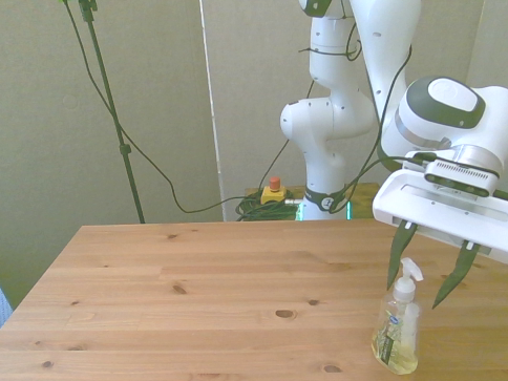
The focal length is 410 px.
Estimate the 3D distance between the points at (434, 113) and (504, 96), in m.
0.116
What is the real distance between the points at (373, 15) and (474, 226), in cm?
38.5
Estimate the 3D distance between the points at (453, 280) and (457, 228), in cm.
7.3
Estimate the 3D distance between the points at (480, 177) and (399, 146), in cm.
14.3
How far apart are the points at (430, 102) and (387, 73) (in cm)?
18.6
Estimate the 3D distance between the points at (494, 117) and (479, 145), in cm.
5.4
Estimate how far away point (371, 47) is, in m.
0.703
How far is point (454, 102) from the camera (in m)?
0.566
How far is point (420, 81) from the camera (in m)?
0.591
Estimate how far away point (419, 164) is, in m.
0.584
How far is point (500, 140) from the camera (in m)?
0.568
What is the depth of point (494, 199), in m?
0.545
